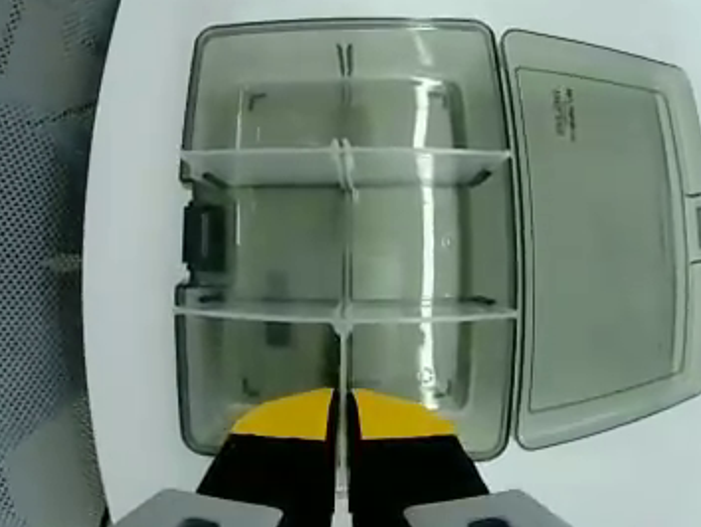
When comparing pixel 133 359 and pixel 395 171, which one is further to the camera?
pixel 133 359

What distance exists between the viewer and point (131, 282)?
185 mm

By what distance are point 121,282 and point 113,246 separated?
1.9cm

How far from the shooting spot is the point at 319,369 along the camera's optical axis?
0.180 m

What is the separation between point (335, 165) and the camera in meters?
0.150

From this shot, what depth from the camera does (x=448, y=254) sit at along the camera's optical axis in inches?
7.07

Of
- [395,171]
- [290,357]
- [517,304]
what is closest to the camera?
[517,304]

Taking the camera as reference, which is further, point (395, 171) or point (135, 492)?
point (135, 492)

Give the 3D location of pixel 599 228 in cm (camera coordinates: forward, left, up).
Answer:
(16.0, -10.9, 1.2)

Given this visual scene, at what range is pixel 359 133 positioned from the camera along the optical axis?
18.1 centimetres

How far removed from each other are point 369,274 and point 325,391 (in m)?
0.076

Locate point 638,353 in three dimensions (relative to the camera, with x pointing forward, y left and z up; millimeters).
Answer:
(158, -133, -47)

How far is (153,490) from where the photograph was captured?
7.19 inches

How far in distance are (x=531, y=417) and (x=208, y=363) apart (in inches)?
4.98

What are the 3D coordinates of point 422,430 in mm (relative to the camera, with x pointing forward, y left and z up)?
(90, -17, -39)

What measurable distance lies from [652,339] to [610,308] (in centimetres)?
3.2

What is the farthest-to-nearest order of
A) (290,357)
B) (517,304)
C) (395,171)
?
(290,357) > (395,171) > (517,304)

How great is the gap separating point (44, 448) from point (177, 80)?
0.225 metres

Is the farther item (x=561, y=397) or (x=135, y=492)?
(x=135, y=492)

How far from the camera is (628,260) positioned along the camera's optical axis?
16.1 cm

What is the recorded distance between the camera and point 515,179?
0.138 metres

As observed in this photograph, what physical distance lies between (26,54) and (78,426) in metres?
0.227

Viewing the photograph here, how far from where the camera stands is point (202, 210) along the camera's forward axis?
0.468ft
